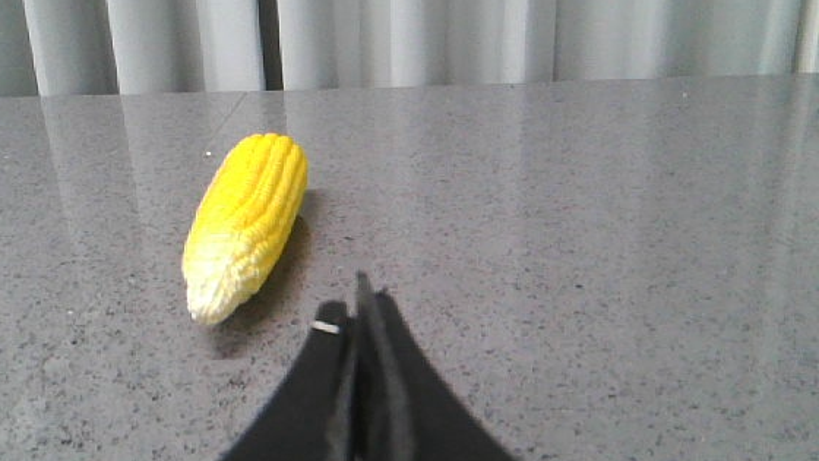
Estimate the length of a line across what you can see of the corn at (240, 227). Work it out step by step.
Physical span ~ 4.6 cm
Edges: (197, 209), (283, 246)
Apparent span = sqrt((283 - 197)**2 + (246 - 209)**2) = 94 px
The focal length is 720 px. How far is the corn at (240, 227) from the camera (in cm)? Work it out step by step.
Depth = focal length * physical span / apparent span = 720 * 4.6 / 94 = 35.2 cm
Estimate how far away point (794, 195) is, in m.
0.44
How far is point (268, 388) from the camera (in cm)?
28.2
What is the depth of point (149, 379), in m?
0.29
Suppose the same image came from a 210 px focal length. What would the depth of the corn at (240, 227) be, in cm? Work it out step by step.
Depth = focal length * physical span / apparent span = 210 * 4.6 / 94 = 10.3 cm
